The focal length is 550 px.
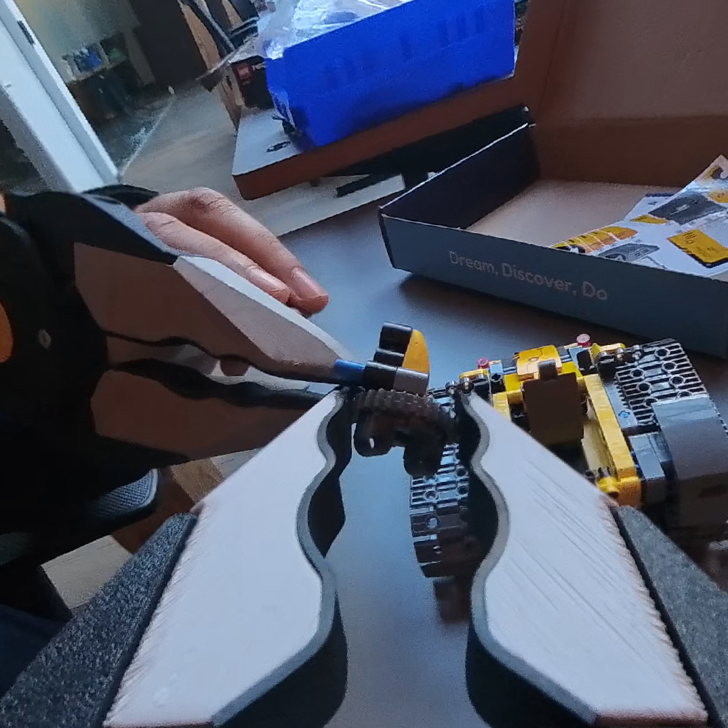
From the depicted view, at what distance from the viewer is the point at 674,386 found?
0.861ft

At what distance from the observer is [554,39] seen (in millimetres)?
601

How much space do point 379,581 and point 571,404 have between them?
0.460ft

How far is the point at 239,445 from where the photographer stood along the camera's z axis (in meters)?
0.168

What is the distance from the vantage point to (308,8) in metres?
0.726

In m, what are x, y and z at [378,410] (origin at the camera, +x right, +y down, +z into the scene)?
(0.004, 0.013, 0.136)

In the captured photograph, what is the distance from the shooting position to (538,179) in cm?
64.4

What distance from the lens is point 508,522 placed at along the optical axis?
8.7cm

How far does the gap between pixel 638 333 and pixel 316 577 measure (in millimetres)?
358

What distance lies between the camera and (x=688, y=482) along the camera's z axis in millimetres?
208

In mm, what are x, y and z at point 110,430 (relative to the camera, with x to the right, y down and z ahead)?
(-86, 25, 194)

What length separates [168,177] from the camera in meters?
4.652

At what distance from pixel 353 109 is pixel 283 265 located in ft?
1.894

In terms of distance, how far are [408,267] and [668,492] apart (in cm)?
35.8

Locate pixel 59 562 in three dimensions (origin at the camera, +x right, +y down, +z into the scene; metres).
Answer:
(-0.849, 0.574, 1.541)

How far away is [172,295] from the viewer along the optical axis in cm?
16.8
